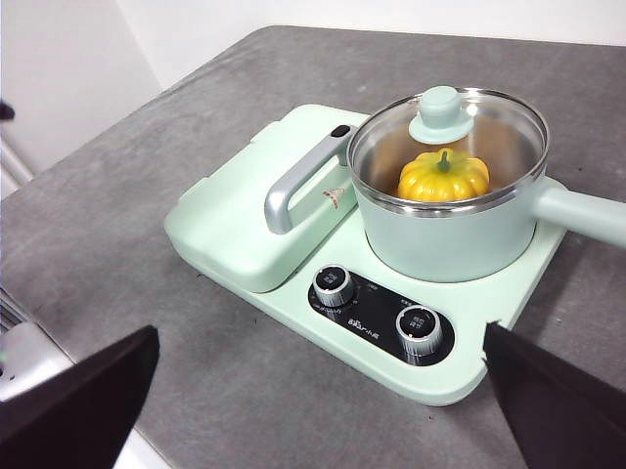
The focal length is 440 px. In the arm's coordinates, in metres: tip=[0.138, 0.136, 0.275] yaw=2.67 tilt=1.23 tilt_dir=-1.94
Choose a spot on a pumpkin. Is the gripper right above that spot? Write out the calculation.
Pumpkin: at (442, 178)
Going straight down, the gripper lands: below the image
Gap right in the image ≈ 0.070 m
Gap up in the image ≈ 0.251 m
Image right, in the arm's axes = (cos(yaw), sin(yaw)) = (cos(2.67), sin(2.67)) = (-0.891, 0.454)
Image up, in the arm's axes = (-sin(yaw), cos(yaw)) = (-0.454, -0.891)
Move = gap right * image right + gap up * image up = 0.070 * (-0.891, 0.454) + 0.251 * (-0.454, -0.891) = (-0.176, -0.192) m
New position = tip + move = (0.138, 0.136) + (-0.176, -0.192) = (-0.038, -0.056) m
Distance to move = sqrt((-0.176)^2 + (-0.192)^2) = 0.260 m
Lined up (within 0.02 m)? 0.260 >= 0.02, so no
